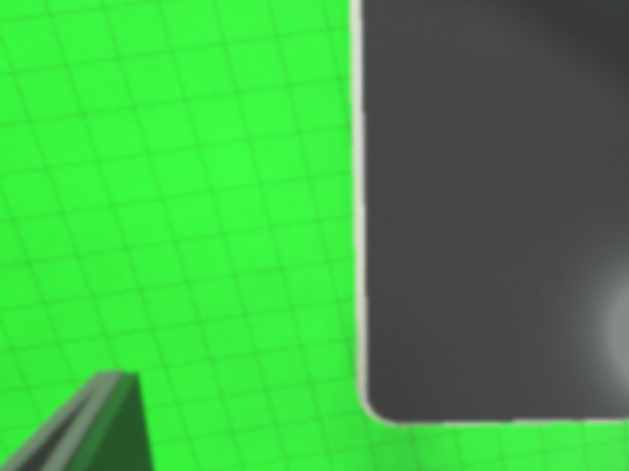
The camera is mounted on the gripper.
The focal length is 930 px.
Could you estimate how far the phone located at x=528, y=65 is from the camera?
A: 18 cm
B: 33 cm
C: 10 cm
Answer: A
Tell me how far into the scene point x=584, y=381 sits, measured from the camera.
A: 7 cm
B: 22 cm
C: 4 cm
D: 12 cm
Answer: B
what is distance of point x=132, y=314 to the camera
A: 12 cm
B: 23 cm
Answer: B
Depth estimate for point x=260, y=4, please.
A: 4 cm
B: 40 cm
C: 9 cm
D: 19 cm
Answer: D
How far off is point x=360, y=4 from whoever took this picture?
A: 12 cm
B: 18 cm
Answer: B
